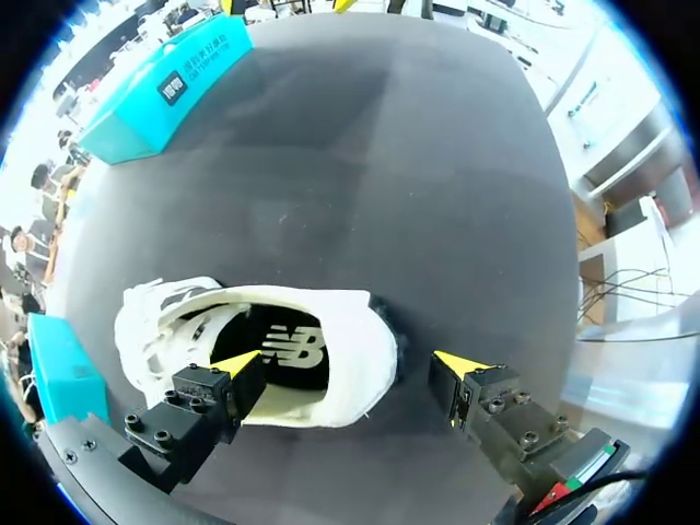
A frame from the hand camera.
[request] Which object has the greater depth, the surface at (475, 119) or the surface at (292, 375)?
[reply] the surface at (475, 119)
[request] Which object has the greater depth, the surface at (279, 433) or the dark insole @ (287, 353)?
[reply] the surface at (279, 433)
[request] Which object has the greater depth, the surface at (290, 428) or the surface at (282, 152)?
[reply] the surface at (282, 152)
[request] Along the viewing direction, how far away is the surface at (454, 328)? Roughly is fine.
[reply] approximately 18 cm
